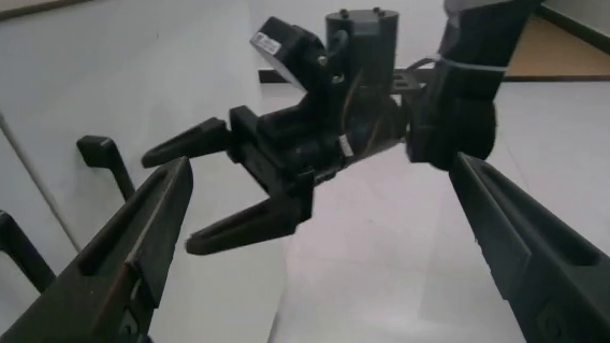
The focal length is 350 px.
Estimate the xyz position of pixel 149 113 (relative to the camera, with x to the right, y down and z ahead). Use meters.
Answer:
(-0.136, -0.051, 0.304)

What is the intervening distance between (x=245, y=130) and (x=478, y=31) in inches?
7.62

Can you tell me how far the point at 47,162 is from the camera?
0.21 meters

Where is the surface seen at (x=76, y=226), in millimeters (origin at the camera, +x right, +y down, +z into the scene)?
(-154, 37, 230)

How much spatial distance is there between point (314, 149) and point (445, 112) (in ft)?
0.39

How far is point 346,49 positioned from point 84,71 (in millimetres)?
178

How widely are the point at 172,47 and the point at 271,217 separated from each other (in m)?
0.19

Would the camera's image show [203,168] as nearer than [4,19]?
No

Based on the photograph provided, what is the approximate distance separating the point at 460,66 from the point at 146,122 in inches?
10.35

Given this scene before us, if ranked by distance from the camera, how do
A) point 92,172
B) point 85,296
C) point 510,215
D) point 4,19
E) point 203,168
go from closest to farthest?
point 85,296 → point 510,215 → point 4,19 → point 92,172 → point 203,168

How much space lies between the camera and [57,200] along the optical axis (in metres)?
0.21

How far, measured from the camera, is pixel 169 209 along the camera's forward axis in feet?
0.36

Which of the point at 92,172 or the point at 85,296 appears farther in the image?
the point at 92,172

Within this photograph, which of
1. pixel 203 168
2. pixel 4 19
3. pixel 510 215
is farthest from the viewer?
pixel 203 168

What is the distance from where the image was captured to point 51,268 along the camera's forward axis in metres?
0.21

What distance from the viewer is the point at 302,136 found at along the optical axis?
266mm

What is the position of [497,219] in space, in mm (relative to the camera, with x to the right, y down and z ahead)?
(55, 14, 101)

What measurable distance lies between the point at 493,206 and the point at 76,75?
247mm

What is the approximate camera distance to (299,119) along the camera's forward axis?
0.890 ft

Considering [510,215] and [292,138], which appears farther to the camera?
[292,138]

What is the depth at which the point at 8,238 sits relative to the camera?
0.17 metres

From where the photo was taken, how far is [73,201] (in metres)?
0.23

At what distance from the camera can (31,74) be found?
0.635 feet
